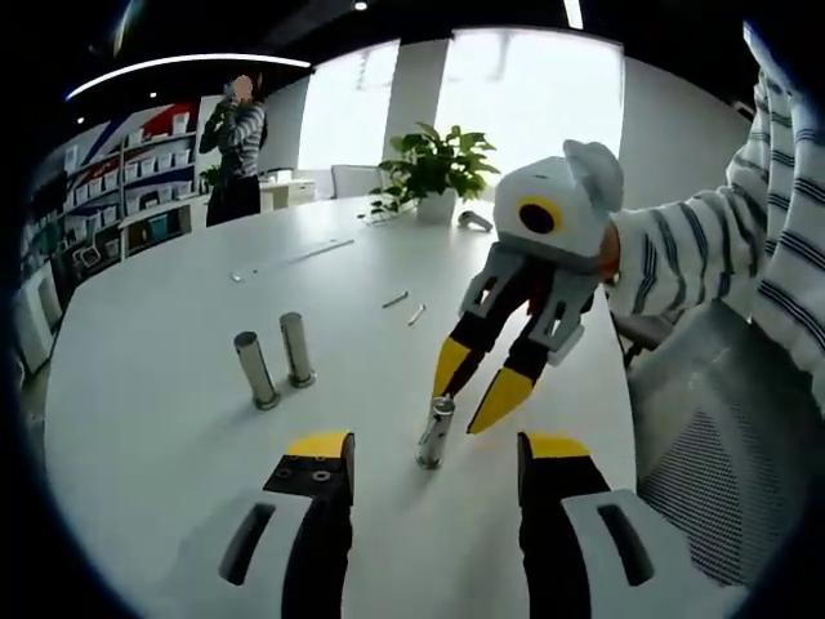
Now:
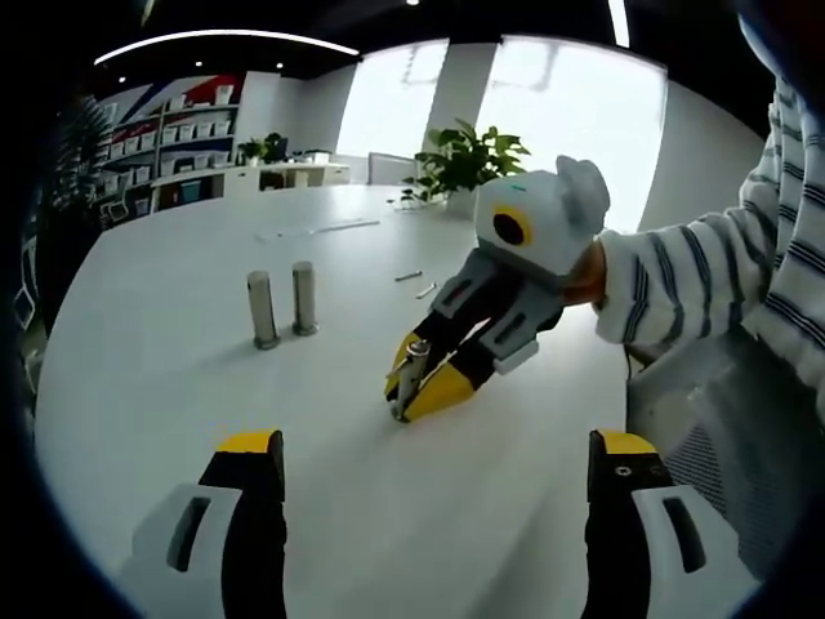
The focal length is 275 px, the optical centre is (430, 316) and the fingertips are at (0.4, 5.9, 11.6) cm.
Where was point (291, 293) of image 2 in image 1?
[282, 345]
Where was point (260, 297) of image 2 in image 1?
[252, 358]
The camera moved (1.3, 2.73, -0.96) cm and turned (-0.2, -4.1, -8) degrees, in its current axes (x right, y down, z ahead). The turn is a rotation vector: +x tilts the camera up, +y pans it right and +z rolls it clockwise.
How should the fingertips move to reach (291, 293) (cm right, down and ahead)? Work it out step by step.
Match in image 1: (282, 345)
Lens distortion: too large to triangulate
Estimated depth ~ 28.8 cm
Right of the camera ~ -16.1 cm
Down from the camera ~ -2.6 cm
Offset = (right, down, depth) - fingertips = (-16.1, -2.6, 28.8) - (0.4, 5.9, 11.6) = (-16.5, -8.5, 17.2) cm
Between the fingers? no
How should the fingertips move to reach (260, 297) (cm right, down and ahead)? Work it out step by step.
Match in image 1: (252, 358)
Lens distortion: too large to triangulate
Estimated depth ~ 18.4 cm
Right of the camera ~ -13.3 cm
Down from the camera ~ -1.5 cm
Offset = (right, down, depth) - fingertips = (-13.3, -1.5, 18.4) - (0.4, 5.9, 11.6) = (-13.7, -7.4, 6.8) cm
Between the fingers? no
